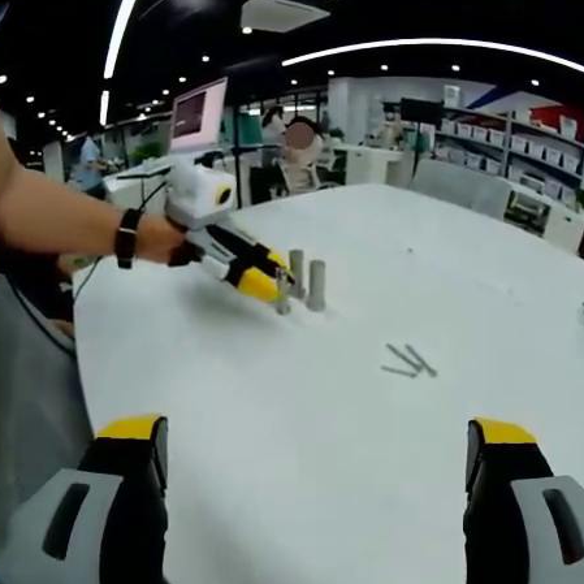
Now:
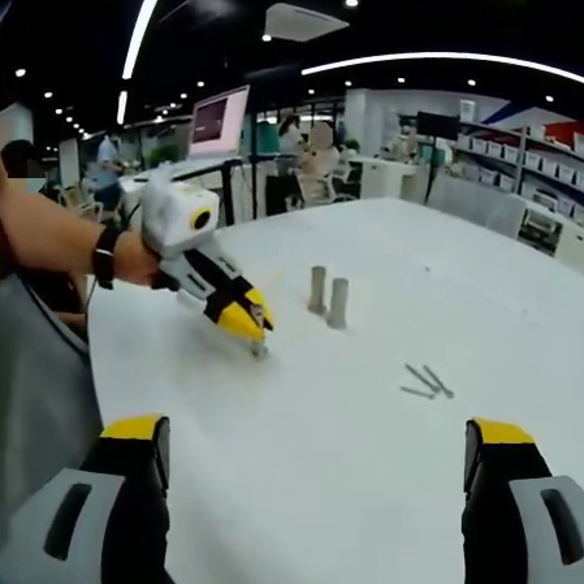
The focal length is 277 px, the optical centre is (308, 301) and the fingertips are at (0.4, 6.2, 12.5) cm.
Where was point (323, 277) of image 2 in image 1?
[301, 260]
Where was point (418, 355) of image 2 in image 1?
[401, 335]
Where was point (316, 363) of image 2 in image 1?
[297, 346]
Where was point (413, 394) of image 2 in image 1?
[395, 373]
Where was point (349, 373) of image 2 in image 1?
[329, 355]
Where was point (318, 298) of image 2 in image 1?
[297, 281]
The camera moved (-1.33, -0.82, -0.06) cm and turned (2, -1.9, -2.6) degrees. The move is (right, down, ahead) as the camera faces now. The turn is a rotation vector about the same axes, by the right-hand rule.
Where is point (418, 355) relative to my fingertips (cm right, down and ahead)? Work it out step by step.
Same point in image 1: (401, 335)
Lens distortion: small
Without the rotation = (401, 335) rotated by (-2, 1.9, 2.6) degrees = (410, 350)
Shift in x = 410 - 418 = -8 px, too small to triangulate
Depth ~ 31.5 cm
Right of the camera ~ 13.4 cm
Down from the camera ~ 6.6 cm
Offset = (right, down, depth) - fingertips = (13.4, 6.6, 31.5) - (0.4, 6.2, 12.5) = (13.0, 0.4, 19.0) cm
Between the fingers? no
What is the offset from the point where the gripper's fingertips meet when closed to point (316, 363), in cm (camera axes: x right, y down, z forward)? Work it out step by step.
Same point in image 1: (297, 346)
Lens distortion: small
Without the rotation = (297, 346) rotated by (-2, 1.9, 2.6) degrees = (304, 356)
Shift in x = 304 - 316 = -12 px
Pixels from centre = 304 - 308 = -4 px
Depth = (focal length * move right - pixels from centre * move ahead) / shift = (277 * (-1.33) - (-4) * (-0.06)) / (-12) = (-368.41 - 0.24) / (-12) = -368.65 / (-12) = 30.7 cm
Right of the camera = (x - centre x) * depth / focal length = (316 - 308) * 30.7 / 277 = 0.9 cm
Down from the camera = (y - centre y) * depth / focal length = (363 - 301) * 30.7 / 277 = 6.9 cm
Offset = (right, down, depth) - fingertips = (0.9, 6.9, 30.7) - (0.4, 6.2, 12.5) = (0.5, 0.7, 18.2) cm
Between the fingers? no
